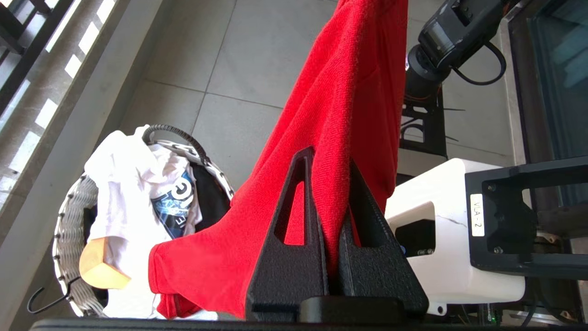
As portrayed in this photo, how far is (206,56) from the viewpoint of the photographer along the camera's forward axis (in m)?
1.152

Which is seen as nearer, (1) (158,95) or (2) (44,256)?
(2) (44,256)

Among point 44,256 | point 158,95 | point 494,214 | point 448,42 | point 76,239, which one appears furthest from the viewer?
point 158,95

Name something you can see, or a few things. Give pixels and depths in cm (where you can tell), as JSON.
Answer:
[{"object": "white printed garment", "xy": [137, 183], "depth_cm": 59.7}, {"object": "wooden hanger", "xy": [98, 267]}, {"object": "laundry basket", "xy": [69, 221], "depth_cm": 58.7}]

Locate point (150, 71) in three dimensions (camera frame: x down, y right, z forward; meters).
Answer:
(-0.358, -0.533, 1.095)

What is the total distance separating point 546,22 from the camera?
1.303 meters

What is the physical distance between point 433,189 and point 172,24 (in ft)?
4.001

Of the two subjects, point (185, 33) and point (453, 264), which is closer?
point (453, 264)

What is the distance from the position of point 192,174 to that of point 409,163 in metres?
0.439

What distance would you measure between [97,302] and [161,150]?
1.045ft

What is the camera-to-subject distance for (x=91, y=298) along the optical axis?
0.566 m

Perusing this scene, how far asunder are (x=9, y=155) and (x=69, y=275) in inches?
13.13

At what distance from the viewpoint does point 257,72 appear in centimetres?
115.6

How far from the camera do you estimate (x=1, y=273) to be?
25.77 inches

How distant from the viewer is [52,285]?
811 mm

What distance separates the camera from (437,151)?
1.899 ft

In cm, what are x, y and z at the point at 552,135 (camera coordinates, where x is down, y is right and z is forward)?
(-12.8, 100.7, 114.9)

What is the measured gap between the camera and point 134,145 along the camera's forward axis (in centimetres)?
60.3
